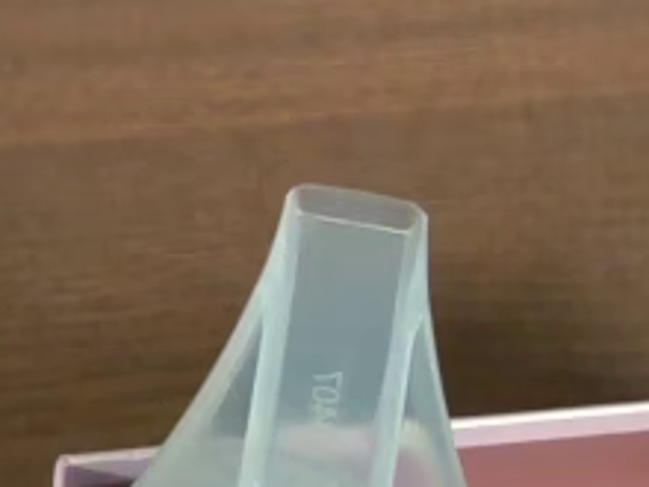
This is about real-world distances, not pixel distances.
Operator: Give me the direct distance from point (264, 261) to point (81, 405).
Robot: Just about 6.9 centimetres.
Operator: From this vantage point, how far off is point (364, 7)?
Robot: The depth is 35.3 centimetres.
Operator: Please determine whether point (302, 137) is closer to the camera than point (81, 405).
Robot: no
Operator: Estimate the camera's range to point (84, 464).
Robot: Close to 15.8 centimetres.
